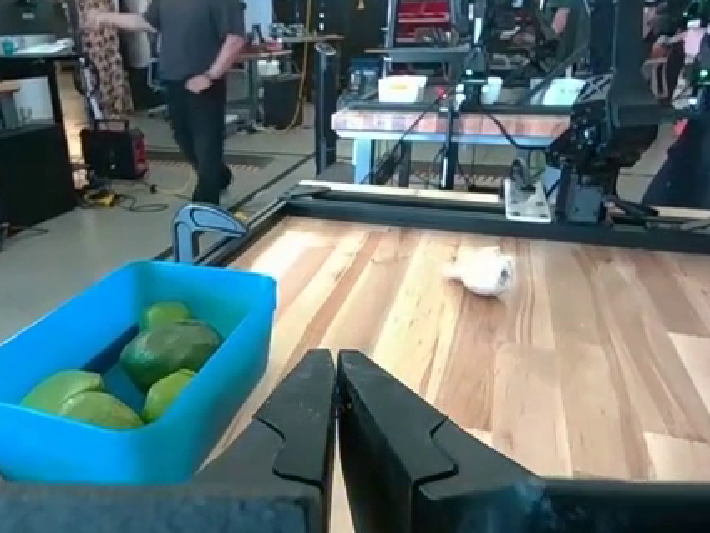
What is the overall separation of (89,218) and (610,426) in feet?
11.974

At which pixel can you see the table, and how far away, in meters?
(570, 346), 0.445 meters

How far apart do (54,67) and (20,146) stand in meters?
0.893

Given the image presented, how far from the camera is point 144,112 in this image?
217.40 inches

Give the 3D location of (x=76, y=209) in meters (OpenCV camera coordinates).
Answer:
(-1.965, -0.404, 3.617)

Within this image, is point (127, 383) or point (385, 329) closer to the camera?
point (127, 383)

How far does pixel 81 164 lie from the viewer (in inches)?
161.59

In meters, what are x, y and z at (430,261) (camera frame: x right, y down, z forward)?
(0.079, -0.005, 0.600)

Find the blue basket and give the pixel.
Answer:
(121, 388)

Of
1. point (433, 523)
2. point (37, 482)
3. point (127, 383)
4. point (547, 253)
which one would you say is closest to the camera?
point (433, 523)

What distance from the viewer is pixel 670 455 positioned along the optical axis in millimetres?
334

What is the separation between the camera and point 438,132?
1690 mm

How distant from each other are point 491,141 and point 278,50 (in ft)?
12.916

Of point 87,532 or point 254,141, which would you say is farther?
point 254,141

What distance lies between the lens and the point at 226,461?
0.196ft

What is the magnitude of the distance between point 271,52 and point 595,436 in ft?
17.054

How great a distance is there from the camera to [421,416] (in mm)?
75

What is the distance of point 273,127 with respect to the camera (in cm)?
572.5

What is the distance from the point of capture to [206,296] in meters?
0.404
